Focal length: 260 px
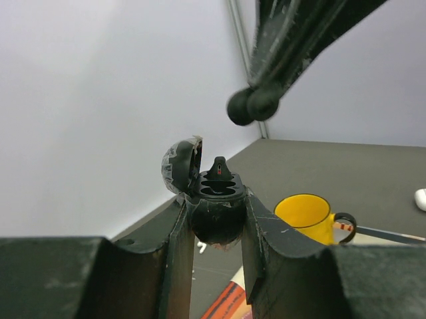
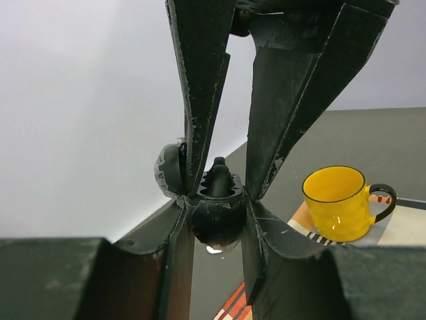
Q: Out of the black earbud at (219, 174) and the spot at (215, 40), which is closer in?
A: spot at (215, 40)
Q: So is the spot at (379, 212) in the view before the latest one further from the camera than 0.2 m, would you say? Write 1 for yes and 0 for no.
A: 1
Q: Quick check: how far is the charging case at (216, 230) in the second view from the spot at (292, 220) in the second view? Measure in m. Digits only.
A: 0.379
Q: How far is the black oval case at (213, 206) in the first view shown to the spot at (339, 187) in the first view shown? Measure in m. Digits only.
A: 0.560
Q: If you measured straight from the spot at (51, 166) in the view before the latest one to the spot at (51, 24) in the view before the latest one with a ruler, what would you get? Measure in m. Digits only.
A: 0.317
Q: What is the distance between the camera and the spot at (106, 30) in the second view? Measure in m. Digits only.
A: 0.619
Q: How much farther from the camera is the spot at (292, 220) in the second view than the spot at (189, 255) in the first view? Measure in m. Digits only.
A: 0.345
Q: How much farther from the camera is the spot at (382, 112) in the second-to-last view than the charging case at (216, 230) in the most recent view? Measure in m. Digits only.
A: 0.608
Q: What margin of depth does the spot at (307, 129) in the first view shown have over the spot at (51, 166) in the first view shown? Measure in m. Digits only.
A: 0.314
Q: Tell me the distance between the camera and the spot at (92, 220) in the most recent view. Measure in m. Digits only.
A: 0.648
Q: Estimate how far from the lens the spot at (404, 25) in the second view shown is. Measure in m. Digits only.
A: 0.613
